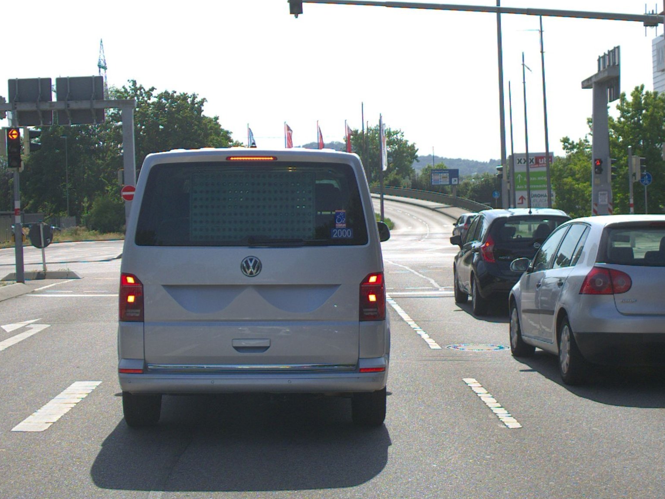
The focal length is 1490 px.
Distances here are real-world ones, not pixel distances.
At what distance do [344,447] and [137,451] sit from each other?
4.37 ft

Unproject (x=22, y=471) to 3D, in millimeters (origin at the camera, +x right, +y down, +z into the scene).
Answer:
(-1836, 1311, 8807)

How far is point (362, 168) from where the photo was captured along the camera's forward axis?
32.6ft

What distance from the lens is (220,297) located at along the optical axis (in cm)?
957

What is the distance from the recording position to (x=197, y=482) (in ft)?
27.8

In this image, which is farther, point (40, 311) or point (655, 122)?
point (655, 122)

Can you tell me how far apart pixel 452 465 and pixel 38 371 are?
6298mm

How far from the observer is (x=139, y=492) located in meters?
8.15

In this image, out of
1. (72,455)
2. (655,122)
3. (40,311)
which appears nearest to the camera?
(72,455)

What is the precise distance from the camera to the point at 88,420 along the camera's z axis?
10.9 meters

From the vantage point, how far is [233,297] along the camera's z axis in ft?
32.3

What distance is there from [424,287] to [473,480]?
63.4 ft

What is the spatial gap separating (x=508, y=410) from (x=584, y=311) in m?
1.59

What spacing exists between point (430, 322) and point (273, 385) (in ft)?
34.6

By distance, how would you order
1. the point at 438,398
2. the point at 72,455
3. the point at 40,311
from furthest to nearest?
the point at 40,311 > the point at 438,398 > the point at 72,455

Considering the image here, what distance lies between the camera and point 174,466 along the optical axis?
9.12m

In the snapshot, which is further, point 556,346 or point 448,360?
point 448,360

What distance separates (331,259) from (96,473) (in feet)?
7.04

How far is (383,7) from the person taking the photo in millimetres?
30785

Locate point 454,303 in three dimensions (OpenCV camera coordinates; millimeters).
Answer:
(1933, 854, 23582)

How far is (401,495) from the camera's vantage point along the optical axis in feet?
26.5

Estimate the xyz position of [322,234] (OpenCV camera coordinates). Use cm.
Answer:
(-7, -10, 986)

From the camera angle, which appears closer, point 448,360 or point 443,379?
point 443,379
